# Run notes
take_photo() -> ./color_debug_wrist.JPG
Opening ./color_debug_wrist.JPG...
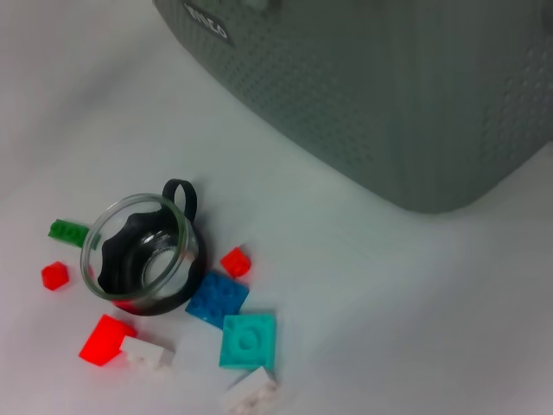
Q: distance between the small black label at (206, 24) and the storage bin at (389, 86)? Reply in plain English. approx 0.156 meters
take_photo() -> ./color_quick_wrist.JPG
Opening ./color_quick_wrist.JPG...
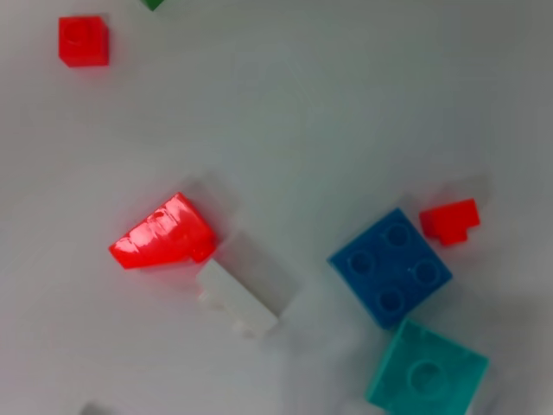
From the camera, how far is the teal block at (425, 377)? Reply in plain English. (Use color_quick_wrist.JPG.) I'd estimate 0.180 meters.
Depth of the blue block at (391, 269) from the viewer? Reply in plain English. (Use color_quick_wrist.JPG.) Its depth is about 0.184 meters.
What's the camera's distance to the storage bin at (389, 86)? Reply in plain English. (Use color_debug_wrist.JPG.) Roughly 0.221 meters from the viewpoint.
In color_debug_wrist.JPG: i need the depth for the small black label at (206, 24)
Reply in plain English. I'd say 0.330 meters.
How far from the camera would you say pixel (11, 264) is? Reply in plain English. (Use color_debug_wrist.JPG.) Around 0.428 meters.
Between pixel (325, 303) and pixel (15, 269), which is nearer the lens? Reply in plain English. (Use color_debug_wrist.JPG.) Pretty sure it's pixel (325, 303).
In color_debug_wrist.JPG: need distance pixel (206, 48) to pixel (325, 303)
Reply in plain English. Estimated: 0.196 meters.
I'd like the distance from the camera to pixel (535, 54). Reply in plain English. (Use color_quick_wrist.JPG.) I'd say 0.201 meters.
